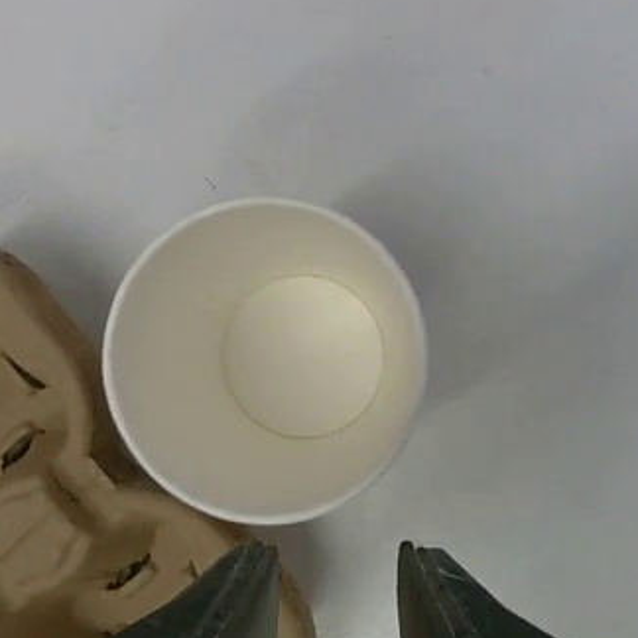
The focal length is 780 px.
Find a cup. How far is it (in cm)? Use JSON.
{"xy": [268, 343], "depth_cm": 29.3}
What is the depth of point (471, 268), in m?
0.302
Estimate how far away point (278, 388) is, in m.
0.296
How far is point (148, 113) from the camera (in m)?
0.305
